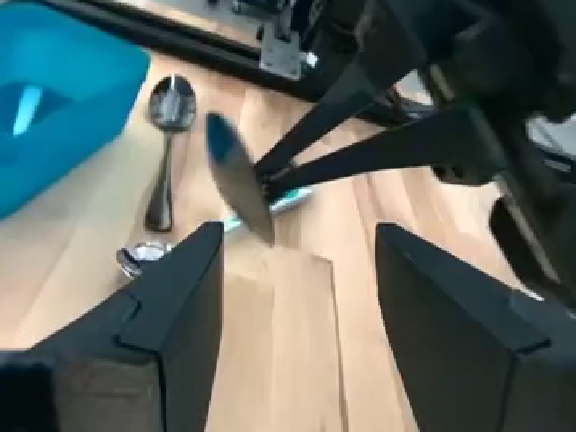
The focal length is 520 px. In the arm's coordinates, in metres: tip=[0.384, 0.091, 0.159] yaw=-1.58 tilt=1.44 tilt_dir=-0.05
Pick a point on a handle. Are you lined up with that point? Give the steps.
Handle: pixel (161, 205)
Spot straight below the gripper: below the image
Gap right in the image: about -0.032 m
Gap up in the image: about 0.223 m
Image right, in the arm's axes = (cos(yaw), sin(yaw)) = (cos(-1.58), sin(-1.58)) = (-0.009, -1.000)
Image up, in the arm's axes = (-sin(yaw), cos(yaw)) = (1.000, -0.009)
Move = gap right * image right + gap up * image up = -0.032 * (-0.009, -1.000) + 0.223 * (1.000, -0.009) = (0.223, 0.030) m
New position = tip + move = (0.384, 0.091) + (0.223, 0.030) = (0.607, 0.121) m
Distance to move = sqrt(0.223^2 + 0.030^2) = 0.225 m
Lined up (within 0.02 m)? 0.225 >= 0.02, so no
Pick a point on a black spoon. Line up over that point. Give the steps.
Black spoon: pixel (172, 99)
Spot straight below the gripper: below the image
Gap right in the image: about -0.047 m
Gap up in the image: about 0.347 m
Image right, in the arm's axes = (cos(yaw), sin(yaw)) = (cos(-1.58), sin(-1.58)) = (-0.009, -1.000)
Image up, in the arm's axes = (-sin(yaw), cos(yaw)) = (1.000, -0.009)
Move = gap right * image right + gap up * image up = -0.047 * (-0.009, -1.000) + 0.347 * (1.000, -0.009) = (0.347, 0.044) m
New position = tip + move = (0.384, 0.091) + (0.347, 0.044) = (0.731, 0.135) m
Distance to move = sqrt(0.347^2 + 0.044^2) = 0.350 m
Lined up before the move (within 0.02 m)? 0.350 >= 0.02, so no
